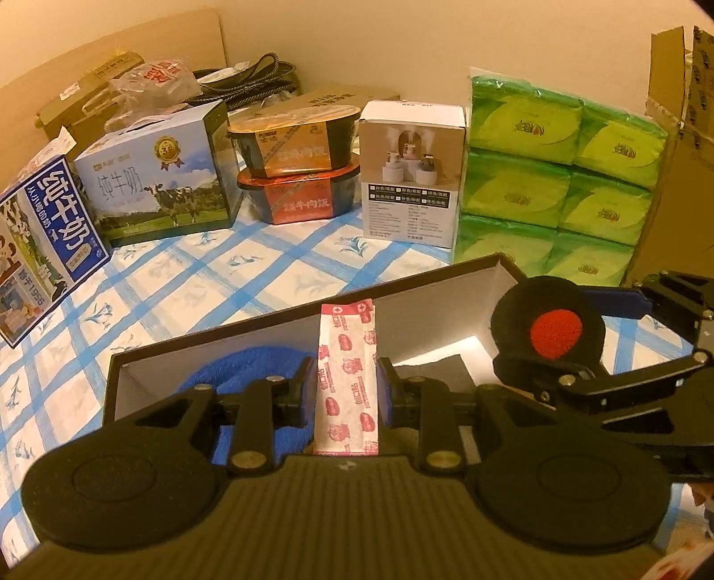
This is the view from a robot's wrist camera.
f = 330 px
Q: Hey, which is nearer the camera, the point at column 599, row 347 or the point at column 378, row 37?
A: point at column 599, row 347
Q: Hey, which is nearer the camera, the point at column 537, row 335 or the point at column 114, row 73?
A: point at column 537, row 335
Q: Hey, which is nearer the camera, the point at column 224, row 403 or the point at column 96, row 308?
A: point at column 224, row 403
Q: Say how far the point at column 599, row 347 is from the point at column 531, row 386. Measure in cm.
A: 6.1
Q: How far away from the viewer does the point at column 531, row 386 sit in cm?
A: 13.3
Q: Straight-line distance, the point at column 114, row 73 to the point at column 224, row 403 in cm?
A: 122.2
